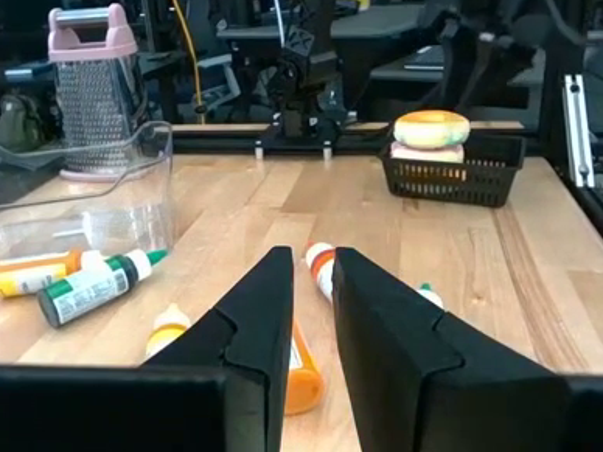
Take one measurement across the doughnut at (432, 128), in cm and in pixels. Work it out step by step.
Real size: about 7.9 cm
Edge pixels: (395, 129), (468, 129)
Size in the image = 468 - 395 = 73 px
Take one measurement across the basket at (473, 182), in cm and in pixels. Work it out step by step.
Real size: about 14.2 cm
Edge pixels: (382, 163), (515, 173)
Size in the image = sqrt((515 - 382)^2 + (173 - 163)^2) = 133 px
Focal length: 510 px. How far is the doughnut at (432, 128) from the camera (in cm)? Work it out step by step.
Distance from the camera = focal length * real size / size in the image = 510 * 7.9 / 73 = 55.2 cm
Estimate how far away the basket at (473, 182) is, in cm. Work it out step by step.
Distance from the camera = focal length * real size / size in the image = 510 * 14.2 / 133 = 54.5 cm
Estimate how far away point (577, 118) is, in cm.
61.8
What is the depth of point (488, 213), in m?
0.552
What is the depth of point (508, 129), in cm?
74.6
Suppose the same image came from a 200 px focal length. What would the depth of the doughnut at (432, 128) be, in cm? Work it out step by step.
Distance from the camera = focal length * real size / size in the image = 200 * 7.9 / 73 = 21.6 cm
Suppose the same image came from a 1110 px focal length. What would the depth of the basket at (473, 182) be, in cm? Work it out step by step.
Distance from the camera = focal length * real size / size in the image = 1110 * 14.2 / 133 = 118.5 cm
